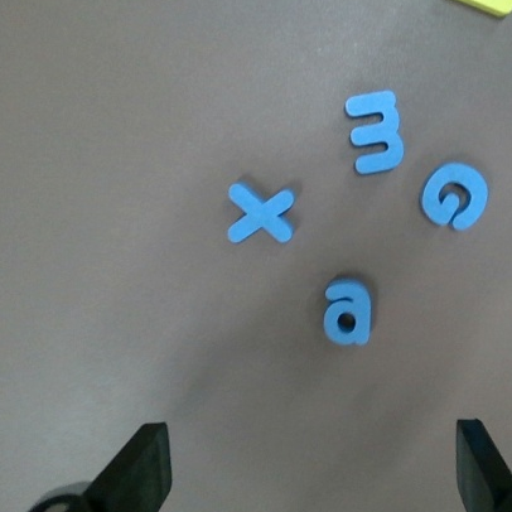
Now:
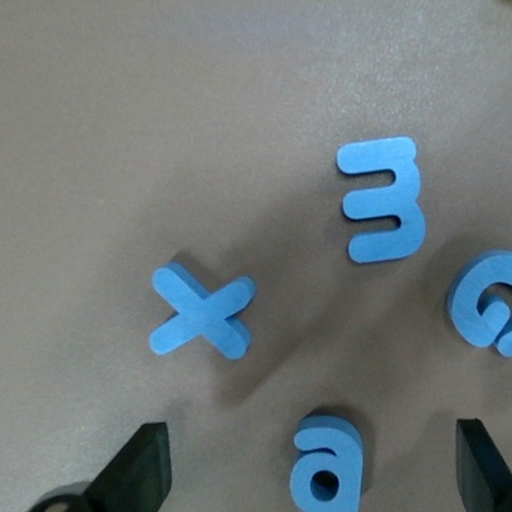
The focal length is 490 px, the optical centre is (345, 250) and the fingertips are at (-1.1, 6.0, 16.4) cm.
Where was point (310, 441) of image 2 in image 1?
[336, 293]
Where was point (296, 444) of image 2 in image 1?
[327, 296]
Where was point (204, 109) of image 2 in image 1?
[255, 77]
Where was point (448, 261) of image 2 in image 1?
[419, 170]
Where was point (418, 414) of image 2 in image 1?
[405, 273]
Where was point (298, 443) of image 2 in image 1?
[328, 295]
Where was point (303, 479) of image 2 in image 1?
[332, 320]
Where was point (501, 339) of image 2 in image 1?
[454, 219]
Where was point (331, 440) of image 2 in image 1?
[349, 292]
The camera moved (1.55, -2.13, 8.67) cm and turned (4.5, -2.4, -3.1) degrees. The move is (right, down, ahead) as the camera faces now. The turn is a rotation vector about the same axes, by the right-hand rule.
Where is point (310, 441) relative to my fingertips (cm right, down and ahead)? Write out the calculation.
Match in image 1: (336, 293)
Lens distortion: small
With the camera's turn undone = (336, 293) rotated by (-4.5, 2.4, 3.1) degrees = (353, 332)
Disparity in y = 332 − 441 = -109 px
Pixels from centre = 332 − 250 = 82 px
Depth = (focal length × move down − pixels from centre × move ahead) / disparity = (490 × (-2.13) − 82 × 8.67) / (-109) = (-1043.7 − 710.94) / (-109) = -1754.64 / (-109) = 16.1 cm
Right of the camera = (x − centre x) × depth / focal length = (310 − 345) × 16.1 / 490 = -1.1 cm
Down from the camera = (y − centre y) × depth / focal length = (441 − 250) × 16.1 / 490 = 6.3 cm
Offset = (right, down, depth) − fingertips = (-1.1, 6.3, 16.1) − (-1.1, 6.0, 16.4) = (0.0, 0.3, -0.3) cm
Would the fingertips close on that exact spot? yes
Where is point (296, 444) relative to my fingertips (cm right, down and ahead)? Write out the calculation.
Match in image 1: (327, 296)
Lens distortion: small
With the camera's turn undone = (327, 296) rotated by (-4.5, 2.4, 3.1) degrees = (344, 335)
Disparity in y = 335 − 444 = -109 px
Pixels from centre = 335 − 250 = 85 px
Depth = (focal length × move down − pixels from centre × move ahead) / disparity = (490 × (-2.13) − 85 × 8.67) / (-109) = (-1043.7 − 736.95) / (-109) = -1780.65 / (-109) = 16.3 cm
Right of the camera = (x − centre x) × depth / focal length = (296 − 345) × 16.3 / 490 = -1.6 cm
Down from the camera = (y − centre y) × depth / focal length = (444 − 250) × 16.3 / 490 = 6.5 cm
Offset = (right, down, depth) − fingertips = (-1.6, 6.5, 16.3) − (-1.1, 6.0, 16.4) = (-0.5, 0.5, -0.1) cm
Would the fingertips close on that exact spot? yes
